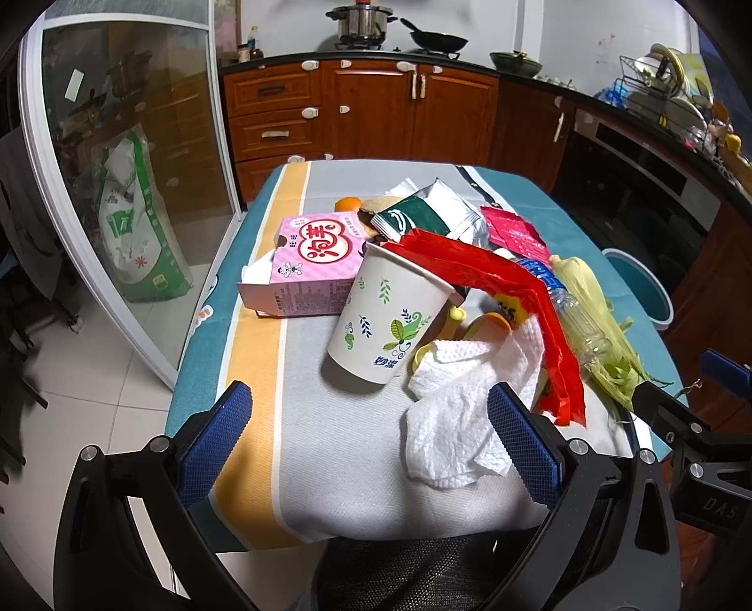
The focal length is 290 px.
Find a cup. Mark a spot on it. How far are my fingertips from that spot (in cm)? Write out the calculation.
Where the fingertips would meet: pixel (367, 381), depth ≈ 13.1 cm
Cup: pixel (395, 300), depth ≈ 16.8 cm
Ahead = object depth − fingertip depth = 16.8 − 13.1 = 3.7 cm
Right of the fingertips ≈ 1.6 cm
Down from the fingertips ≈ -3.8 cm
Straight-line distance = √(ahead² + right² + down²) = √(3.7² + 1.6² + (-3.8)²) = 5.5 cm
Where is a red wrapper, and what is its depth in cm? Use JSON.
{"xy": [460, 263], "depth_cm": 16.7}
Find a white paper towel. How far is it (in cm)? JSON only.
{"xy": [452, 444], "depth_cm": 14.9}
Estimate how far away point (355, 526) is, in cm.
13.6
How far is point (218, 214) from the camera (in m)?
1.133
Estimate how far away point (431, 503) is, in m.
0.145
